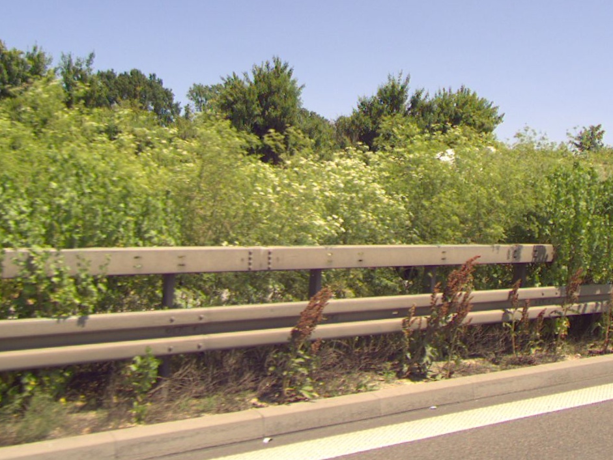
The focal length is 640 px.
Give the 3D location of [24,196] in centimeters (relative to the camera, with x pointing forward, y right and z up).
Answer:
(461, -205, 23)

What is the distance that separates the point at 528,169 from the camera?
746 centimetres

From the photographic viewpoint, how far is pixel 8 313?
4.15 metres

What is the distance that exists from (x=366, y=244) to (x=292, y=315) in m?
1.98

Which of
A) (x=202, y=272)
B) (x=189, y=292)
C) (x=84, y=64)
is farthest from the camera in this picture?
(x=84, y=64)

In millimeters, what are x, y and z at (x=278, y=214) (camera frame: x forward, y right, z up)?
(5895, -261, 136)

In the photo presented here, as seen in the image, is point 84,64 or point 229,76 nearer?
point 84,64

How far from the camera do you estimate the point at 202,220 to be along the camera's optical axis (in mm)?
5578

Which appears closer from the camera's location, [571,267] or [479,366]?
[479,366]

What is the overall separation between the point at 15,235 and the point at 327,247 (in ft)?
8.81

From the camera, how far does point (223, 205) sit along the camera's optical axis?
19.5 feet

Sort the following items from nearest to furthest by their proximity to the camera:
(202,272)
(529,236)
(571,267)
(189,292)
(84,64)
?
(202,272) → (189,292) → (571,267) → (529,236) → (84,64)

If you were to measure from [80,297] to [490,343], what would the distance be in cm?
430

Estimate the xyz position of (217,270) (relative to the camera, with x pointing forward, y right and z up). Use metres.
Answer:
(5.00, -0.70, -0.30)

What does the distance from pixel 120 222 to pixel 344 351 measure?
2.33 m

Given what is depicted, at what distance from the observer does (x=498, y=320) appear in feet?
21.2

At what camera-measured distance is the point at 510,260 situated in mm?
6742

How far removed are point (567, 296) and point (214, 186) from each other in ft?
12.1

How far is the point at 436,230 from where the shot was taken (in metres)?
6.66

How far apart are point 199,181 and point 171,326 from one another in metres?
1.48

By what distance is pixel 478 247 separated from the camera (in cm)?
648

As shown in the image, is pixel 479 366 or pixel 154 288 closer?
pixel 154 288

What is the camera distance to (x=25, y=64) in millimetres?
29445
